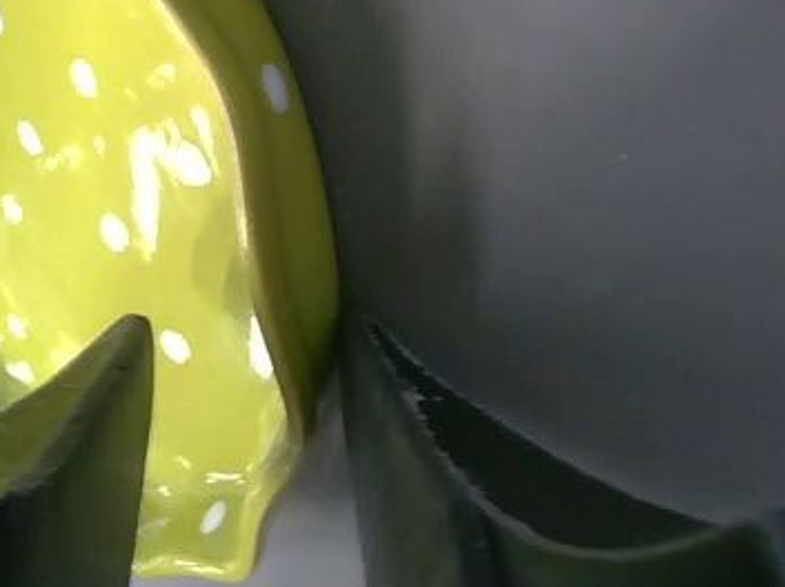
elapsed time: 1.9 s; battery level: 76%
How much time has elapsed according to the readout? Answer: The elapsed time is 1.9 s.
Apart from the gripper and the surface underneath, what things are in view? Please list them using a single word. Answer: Dish
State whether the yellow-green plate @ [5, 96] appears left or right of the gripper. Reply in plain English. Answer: Relative to my fingers, the yellow-green plate @ [5, 96] is on my left.
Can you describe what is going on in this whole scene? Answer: A shiny yellow-green dish with white spots and a raised rim sits on a plain grey surface, partly cut off by the left side of the view. Two dark gripper fingers reach in from the bottom, one over the inside of the dish and the other just outside its rim.
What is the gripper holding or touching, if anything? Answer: The gripper's fingers are on either side of the rim of the spotted yellow-green dish, though it isn't clear whether they are gripping it.
